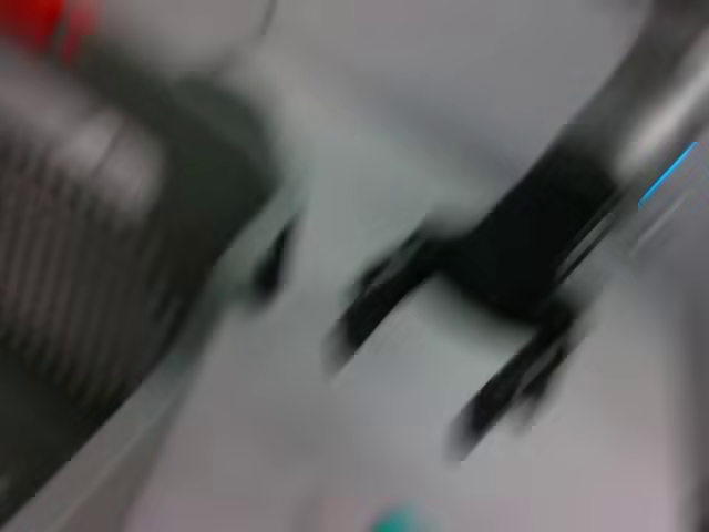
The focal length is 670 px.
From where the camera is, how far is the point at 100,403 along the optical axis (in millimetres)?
351

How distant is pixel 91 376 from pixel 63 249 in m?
0.070

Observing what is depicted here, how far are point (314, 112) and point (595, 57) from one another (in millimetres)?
319

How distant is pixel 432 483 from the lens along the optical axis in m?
0.480

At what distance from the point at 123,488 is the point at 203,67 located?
0.558 m

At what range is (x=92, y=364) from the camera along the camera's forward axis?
341mm

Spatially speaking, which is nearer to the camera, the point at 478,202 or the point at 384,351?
the point at 384,351

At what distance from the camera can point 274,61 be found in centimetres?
80.5

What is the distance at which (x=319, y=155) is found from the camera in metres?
0.796

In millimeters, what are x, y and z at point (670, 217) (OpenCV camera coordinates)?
(357, -58, 751)

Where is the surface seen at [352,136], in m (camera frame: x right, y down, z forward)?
(0.007, -0.162, 0.818)

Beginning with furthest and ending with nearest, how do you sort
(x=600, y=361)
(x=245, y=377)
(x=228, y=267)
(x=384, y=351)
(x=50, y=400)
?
1. (x=600, y=361)
2. (x=384, y=351)
3. (x=245, y=377)
4. (x=50, y=400)
5. (x=228, y=267)

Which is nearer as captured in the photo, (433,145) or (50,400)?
(50,400)

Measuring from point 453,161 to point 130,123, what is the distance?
56.0 centimetres

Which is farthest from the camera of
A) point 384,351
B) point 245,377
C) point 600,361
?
point 600,361

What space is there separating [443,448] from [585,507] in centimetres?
12.7

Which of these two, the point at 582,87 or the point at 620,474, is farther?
the point at 582,87

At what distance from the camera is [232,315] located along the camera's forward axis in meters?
0.514

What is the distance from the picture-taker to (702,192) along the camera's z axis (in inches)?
28.78

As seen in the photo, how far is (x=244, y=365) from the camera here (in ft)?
1.593

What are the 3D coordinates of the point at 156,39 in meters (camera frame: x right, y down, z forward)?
(-0.172, -0.210, 0.617)

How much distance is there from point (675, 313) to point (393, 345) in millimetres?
403

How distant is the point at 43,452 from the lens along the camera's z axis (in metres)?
0.366
